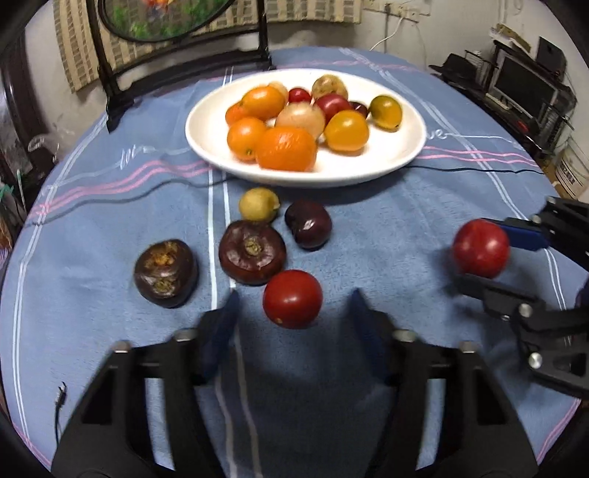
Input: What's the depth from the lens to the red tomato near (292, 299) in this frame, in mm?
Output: Its depth is about 108 millimetres.
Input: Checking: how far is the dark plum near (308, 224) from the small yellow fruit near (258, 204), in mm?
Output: 37 millimetres
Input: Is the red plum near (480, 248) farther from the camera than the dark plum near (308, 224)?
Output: No
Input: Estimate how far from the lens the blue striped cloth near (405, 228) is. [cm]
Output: Roughly 15.7 centimetres from the viewpoint.
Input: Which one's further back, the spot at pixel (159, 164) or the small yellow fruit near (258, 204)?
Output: That would be the spot at pixel (159, 164).
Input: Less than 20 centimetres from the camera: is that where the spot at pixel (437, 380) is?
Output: Yes
